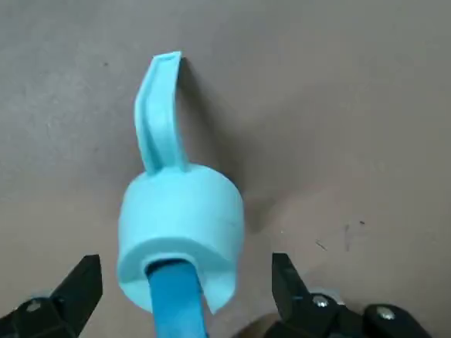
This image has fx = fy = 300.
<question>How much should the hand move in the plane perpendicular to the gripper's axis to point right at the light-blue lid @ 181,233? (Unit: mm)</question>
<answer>I'd say 1 mm to the left and 27 mm up.</answer>
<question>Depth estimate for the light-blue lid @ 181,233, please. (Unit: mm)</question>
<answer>Looks like 120 mm.</answer>
